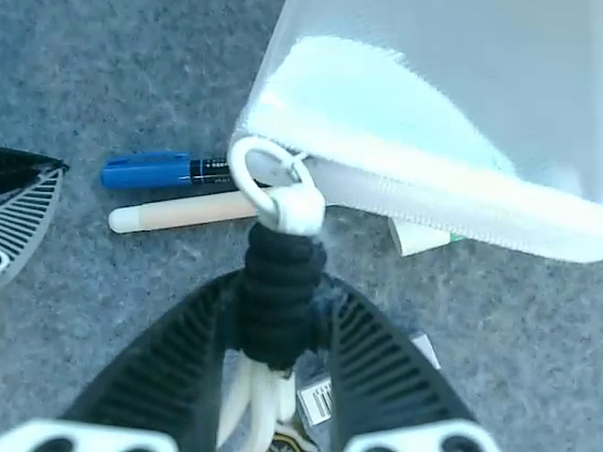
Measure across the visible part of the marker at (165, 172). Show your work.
True size ≈ 1.6 cm
Edge pixels: (165, 151), (166, 187)
Size in the image = √((166 − 165)² + (187 − 151)²) = 36 px
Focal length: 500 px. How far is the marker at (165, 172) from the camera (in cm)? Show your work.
Depth = focal length × true size ÷ size in the image = 500 × 1.6 ÷ 36 = 22.2 cm
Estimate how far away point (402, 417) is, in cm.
8.2
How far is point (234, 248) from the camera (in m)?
0.23
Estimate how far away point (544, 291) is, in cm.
22.7
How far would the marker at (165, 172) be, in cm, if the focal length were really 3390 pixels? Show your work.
Depth = focal length × true size ÷ size in the image = 3390 × 1.6 ÷ 36 = 150.7 cm
